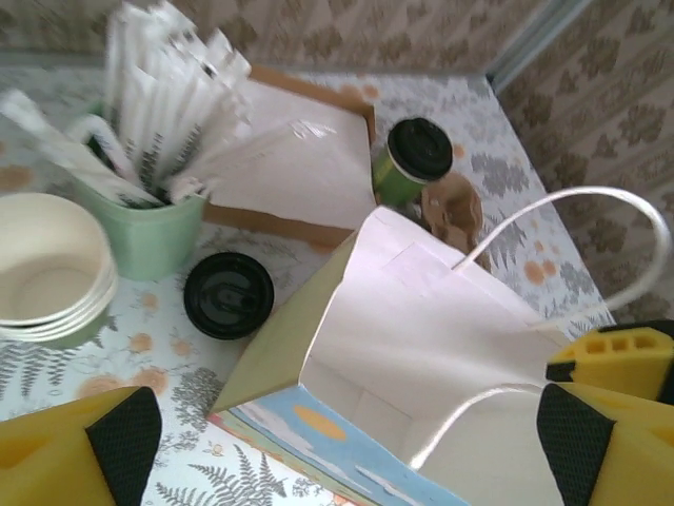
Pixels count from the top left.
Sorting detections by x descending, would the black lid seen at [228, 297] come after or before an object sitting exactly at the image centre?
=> after
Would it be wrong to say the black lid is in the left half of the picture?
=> no
